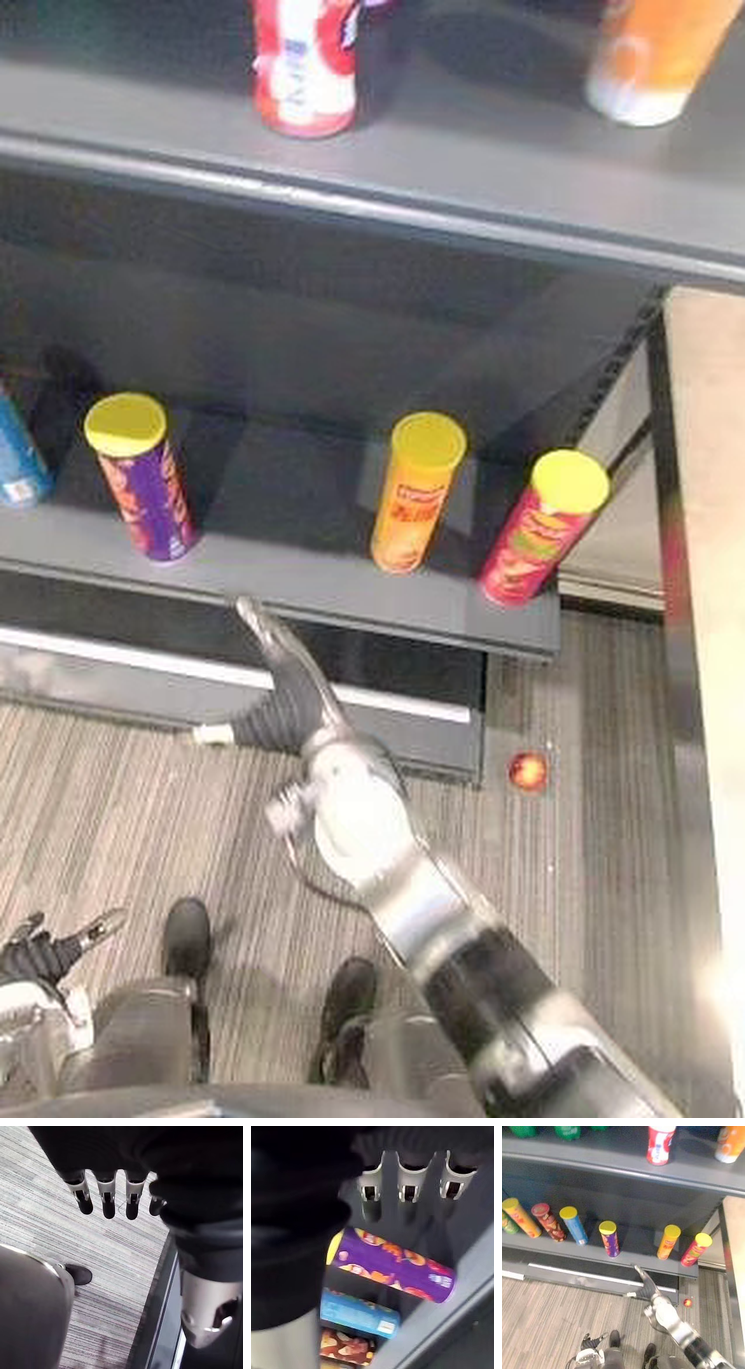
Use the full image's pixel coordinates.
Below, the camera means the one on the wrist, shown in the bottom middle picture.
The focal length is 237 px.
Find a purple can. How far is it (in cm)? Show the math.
Pixel: (394, 1265)
Edge pixels: (388, 1286), (402, 1248)
Size in the image = sqrt((402 - 388)**2 + (1286 - 1248)**2) = 40 px
Actual size ~ 6.0 cm
Distance = focal length * actual size / size in the image = 237 * 6.0 / 40 = 35.5 cm
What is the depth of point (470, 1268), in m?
0.357
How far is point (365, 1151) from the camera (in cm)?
8.7
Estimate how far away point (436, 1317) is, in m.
0.396
